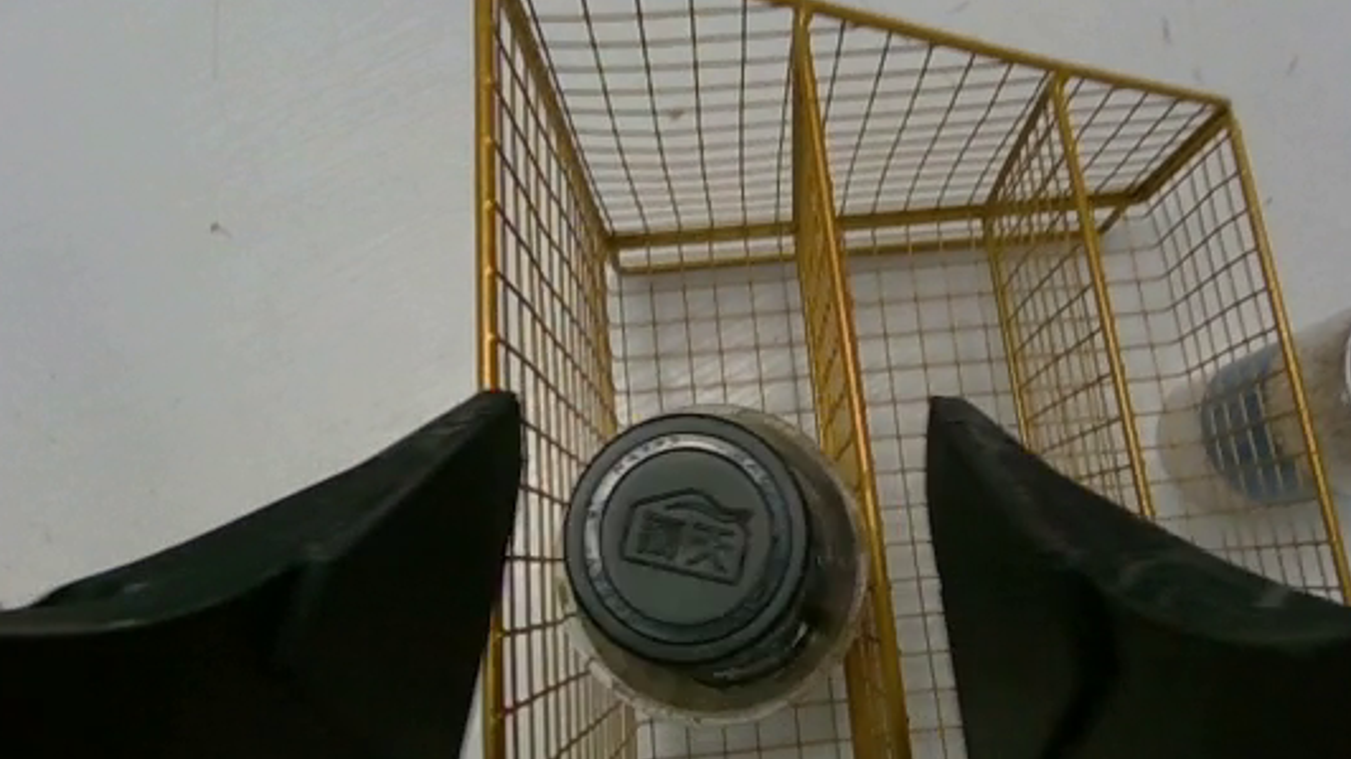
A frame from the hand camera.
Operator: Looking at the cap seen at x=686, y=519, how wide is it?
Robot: ~3.0 centimetres.
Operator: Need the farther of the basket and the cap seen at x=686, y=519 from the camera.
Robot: The basket.
